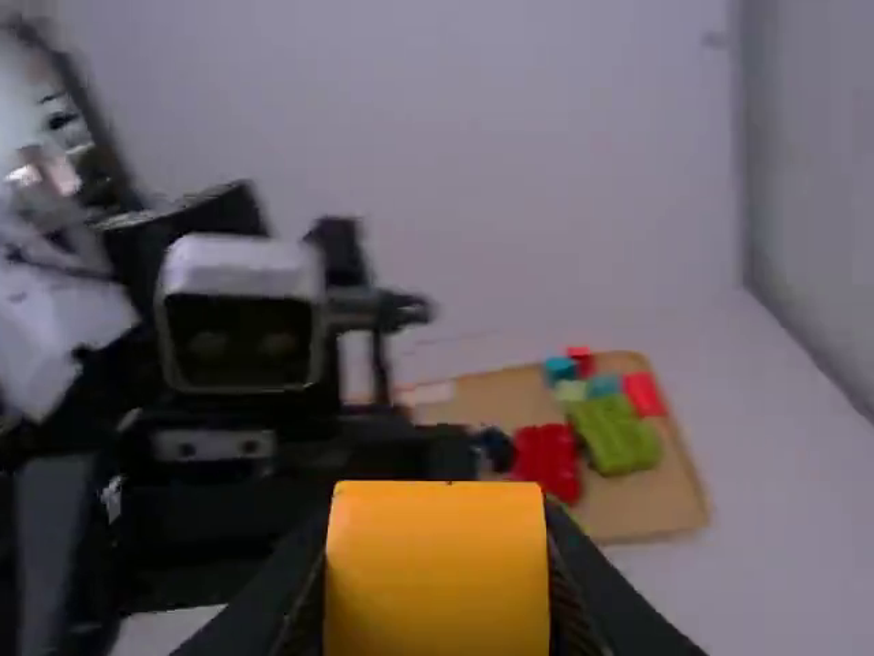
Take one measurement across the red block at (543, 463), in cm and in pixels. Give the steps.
Physical size: about 5.8 cm
Edges: (514, 463), (579, 463)
Apparent size = 579 - 514 = 65 px
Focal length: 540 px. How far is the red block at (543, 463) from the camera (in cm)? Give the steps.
Depth = focal length * physical size / apparent size = 540 * 5.8 / 65 = 48.2 cm
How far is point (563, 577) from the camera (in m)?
0.069
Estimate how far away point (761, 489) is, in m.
0.432
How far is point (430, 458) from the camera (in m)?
0.184
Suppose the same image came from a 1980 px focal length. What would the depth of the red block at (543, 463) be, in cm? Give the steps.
Depth = focal length * physical size / apparent size = 1980 * 5.8 / 65 = 176.7 cm
